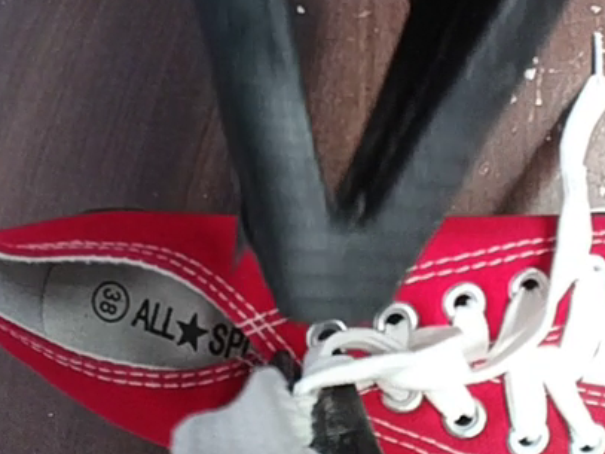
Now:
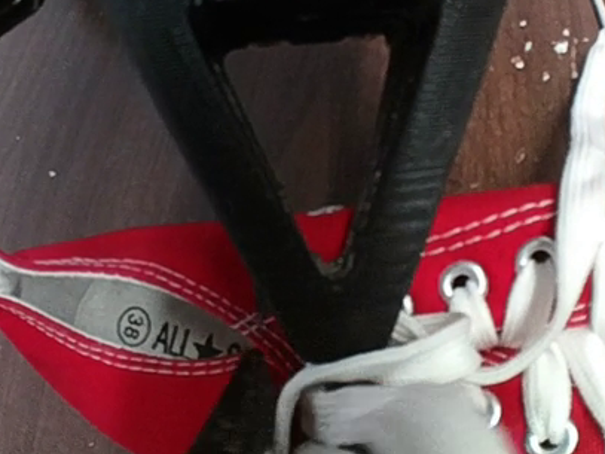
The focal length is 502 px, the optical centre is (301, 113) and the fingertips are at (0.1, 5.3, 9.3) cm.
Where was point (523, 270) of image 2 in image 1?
[516, 295]
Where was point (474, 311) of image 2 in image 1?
[470, 329]
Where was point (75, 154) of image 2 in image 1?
[18, 103]
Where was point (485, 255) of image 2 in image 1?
[485, 279]
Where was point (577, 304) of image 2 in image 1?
[552, 326]
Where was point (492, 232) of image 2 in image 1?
[493, 261]
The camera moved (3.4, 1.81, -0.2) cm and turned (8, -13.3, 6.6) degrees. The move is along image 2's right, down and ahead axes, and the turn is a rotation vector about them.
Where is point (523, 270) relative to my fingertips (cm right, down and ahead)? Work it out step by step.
Match in image 1: (516, 295)
Lens distortion: too large to triangulate
Depth by eye: about 8.3 cm
Right of the camera: about 4.1 cm
Down from the camera: about 2.9 cm
Offset = (right, down, depth) - fingertips = (4.1, 2.9, 8.3) - (0.1, 5.3, 9.3) = (4.0, -2.4, -1.0) cm
Would the fingertips close on that exact spot? no
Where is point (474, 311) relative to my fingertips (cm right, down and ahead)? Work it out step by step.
Match in image 1: (470, 329)
Lens distortion: noticeable, but triangulation still works here
Without the rotation = (470, 329) rotated by (-8, 13.3, -6.6) degrees = (669, 420)
Parallax in x = 669 - 474 = 195 px
Pixels from centre = 669 - 301 = 368 px
Depth = (focal length * move right - pixels from centre * move ahead) / parallax = (502 * 3.4 - 368 * (-0.2)) / 195 = (1706.8 - (-73.6)) / 195 = 1780.4 / 195 = 9.1 cm
Right of the camera: about 3.5 cm
Down from the camera: about 4.0 cm
Offset = (right, down, depth) - fingertips = (3.5, 4.0, 9.1) - (0.1, 5.3, 9.3) = (3.4, -1.3, -0.2) cm
Would the fingertips close on that exact spot? maybe
